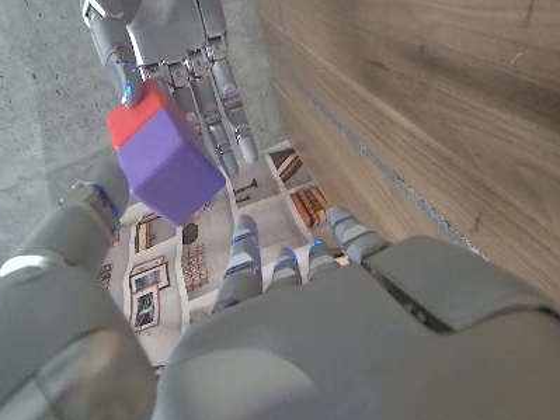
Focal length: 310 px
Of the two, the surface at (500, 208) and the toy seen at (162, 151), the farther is the surface at (500, 208).
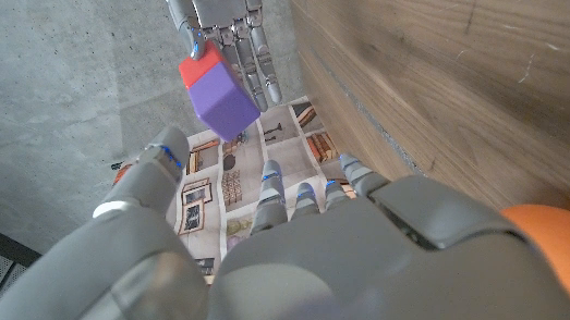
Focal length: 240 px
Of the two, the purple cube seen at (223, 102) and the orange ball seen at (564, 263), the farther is the purple cube.
